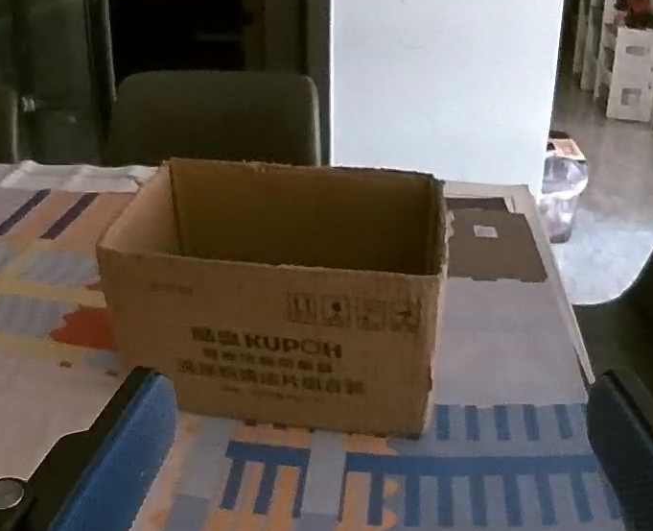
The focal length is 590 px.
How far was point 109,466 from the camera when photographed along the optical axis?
89 mm

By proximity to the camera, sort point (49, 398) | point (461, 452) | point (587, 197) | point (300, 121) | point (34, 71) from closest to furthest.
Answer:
point (461, 452) < point (49, 398) < point (300, 121) < point (34, 71) < point (587, 197)

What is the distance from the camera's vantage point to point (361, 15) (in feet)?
4.62

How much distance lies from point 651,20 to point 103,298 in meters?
3.67

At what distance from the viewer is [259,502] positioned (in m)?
0.38

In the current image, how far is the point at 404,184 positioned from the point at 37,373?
1.187 feet

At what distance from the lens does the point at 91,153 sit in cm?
190.8

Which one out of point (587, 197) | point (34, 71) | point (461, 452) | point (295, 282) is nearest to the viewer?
point (295, 282)

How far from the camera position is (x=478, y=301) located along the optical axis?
57.1cm

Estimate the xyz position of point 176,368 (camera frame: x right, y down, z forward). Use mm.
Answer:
(-110, 76, 420)

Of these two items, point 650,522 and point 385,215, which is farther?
point 385,215

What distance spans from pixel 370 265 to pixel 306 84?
501 mm

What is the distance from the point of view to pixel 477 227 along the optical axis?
27.60 inches

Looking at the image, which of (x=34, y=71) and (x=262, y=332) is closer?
(x=262, y=332)

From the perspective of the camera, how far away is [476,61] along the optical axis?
4.670 ft

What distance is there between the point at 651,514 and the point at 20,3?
2123mm

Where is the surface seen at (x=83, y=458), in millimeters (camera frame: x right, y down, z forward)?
(-40, 32, 88)

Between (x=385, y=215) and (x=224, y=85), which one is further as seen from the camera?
(x=224, y=85)

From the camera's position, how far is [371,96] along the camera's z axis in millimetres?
1517

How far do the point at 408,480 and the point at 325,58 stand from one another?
1.29 meters

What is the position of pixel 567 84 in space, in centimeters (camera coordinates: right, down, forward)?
(178.2, -133.1, 398.7)

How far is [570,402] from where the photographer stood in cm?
44.3

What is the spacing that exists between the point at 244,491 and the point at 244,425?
0.06 metres
